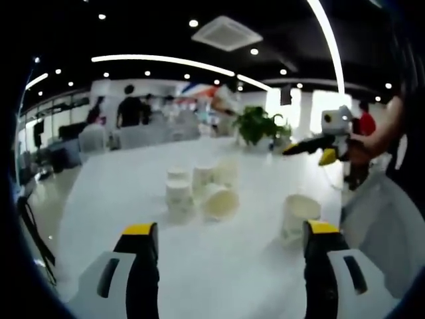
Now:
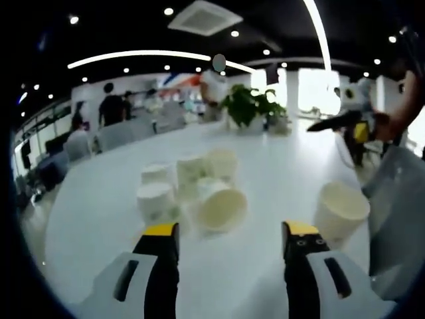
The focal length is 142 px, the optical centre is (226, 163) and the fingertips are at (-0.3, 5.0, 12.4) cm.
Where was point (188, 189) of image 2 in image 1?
[199, 189]
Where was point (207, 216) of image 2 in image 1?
[209, 208]
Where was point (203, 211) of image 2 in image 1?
[207, 204]
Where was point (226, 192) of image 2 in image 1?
[226, 192]
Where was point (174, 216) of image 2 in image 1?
[190, 204]
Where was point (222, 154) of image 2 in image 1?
[228, 167]
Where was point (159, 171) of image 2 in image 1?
[180, 173]
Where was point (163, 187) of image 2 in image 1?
[185, 183]
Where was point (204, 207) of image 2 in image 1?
[208, 201]
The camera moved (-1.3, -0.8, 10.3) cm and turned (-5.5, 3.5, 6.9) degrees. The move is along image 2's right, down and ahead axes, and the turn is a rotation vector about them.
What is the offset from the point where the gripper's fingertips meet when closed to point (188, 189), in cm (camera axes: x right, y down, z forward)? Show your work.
In image 1: (199, 189)
Lens distortion: small
Corrected for the turn = (199, 189) rotated by (5.5, -3.5, -6.9) degrees = (193, 179)
Shift in y = 179 - 189 = -10 px
Pixels from centre = 179 - 163 = 16 px
Depth = (focal length * move down - pixels from centre * move ahead) / shift = (142 * (-0.8) - 16 * 10.3) / (-10) = (-113.6 - 164.8) / (-10) = -278.4 / (-10) = 27.8 cm
Right of the camera ~ -7.7 cm
Down from the camera ~ 5.4 cm
Offset = (right, down, depth) - fingertips = (-7.7, 5.4, 27.8) - (-0.3, 5.0, 12.4) = (-7.4, 0.4, 15.4) cm
Between the fingers? no
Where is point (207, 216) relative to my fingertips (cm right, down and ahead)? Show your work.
In image 1: (209, 208)
Lens distortion: too large to triangulate
Estimated depth ~ 19.5 cm
Right of the camera ~ -2.8 cm
Down from the camera ~ 7.8 cm
Offset = (right, down, depth) - fingertips = (-2.8, 7.8, 19.5) - (-0.3, 5.0, 12.4) = (-2.5, 2.8, 7.1) cm
Between the fingers? no
